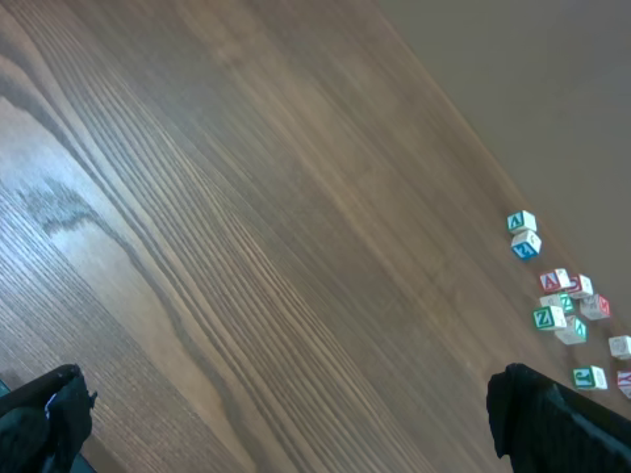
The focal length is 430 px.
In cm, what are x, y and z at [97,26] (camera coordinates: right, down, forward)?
(-22.4, -21.6, 42.5)

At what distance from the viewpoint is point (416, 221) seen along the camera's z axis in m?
0.584

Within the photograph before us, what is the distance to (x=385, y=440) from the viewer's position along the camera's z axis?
0.433 metres

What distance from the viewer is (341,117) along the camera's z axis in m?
0.578

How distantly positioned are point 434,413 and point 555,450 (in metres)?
0.440

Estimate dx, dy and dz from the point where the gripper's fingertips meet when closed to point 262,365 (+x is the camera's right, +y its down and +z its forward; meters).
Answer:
(-0.044, 0.085, 0.296)

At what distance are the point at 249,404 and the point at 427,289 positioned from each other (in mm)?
277

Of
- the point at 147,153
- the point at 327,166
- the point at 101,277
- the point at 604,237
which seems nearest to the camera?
the point at 101,277

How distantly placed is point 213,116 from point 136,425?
314 millimetres

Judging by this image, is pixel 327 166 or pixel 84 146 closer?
pixel 84 146

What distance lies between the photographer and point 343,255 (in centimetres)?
49.2

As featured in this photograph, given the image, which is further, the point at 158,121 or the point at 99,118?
the point at 158,121

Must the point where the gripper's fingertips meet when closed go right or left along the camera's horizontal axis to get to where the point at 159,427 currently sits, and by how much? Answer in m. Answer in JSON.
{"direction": "left", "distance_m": 0.117}

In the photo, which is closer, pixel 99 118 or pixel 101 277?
pixel 101 277

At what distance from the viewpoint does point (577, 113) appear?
0.659 meters

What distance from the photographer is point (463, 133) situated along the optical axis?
73.7 centimetres

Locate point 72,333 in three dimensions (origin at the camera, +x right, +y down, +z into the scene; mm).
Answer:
(-186, 74, 317)

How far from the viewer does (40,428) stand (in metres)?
0.076

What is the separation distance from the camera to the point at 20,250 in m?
0.317

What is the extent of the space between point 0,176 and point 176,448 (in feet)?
0.849

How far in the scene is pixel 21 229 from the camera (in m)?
0.323

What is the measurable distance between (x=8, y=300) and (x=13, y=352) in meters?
0.039

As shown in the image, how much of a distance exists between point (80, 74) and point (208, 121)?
0.422ft

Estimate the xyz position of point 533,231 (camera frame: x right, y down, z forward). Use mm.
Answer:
(340, -7, 682)

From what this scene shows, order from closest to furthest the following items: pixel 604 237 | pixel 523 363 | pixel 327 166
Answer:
pixel 327 166, pixel 523 363, pixel 604 237

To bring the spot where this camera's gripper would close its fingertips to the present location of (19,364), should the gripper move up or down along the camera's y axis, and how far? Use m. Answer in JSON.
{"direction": "down", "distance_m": 0.058}

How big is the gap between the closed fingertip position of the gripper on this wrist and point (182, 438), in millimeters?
288
